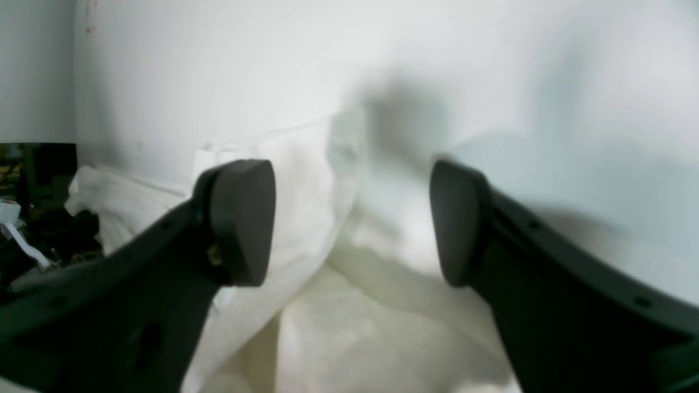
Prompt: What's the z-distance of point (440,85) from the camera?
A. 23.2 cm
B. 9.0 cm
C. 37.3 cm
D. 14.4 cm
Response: D. 14.4 cm

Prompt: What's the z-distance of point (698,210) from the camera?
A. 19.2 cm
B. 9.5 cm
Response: B. 9.5 cm

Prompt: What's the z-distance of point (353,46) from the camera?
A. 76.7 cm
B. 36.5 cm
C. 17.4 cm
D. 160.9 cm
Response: C. 17.4 cm

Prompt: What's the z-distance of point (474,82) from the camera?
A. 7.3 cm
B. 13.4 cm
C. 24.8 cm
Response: B. 13.4 cm

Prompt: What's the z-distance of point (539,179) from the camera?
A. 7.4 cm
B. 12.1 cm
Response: B. 12.1 cm

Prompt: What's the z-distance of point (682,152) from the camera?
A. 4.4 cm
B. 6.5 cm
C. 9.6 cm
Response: C. 9.6 cm

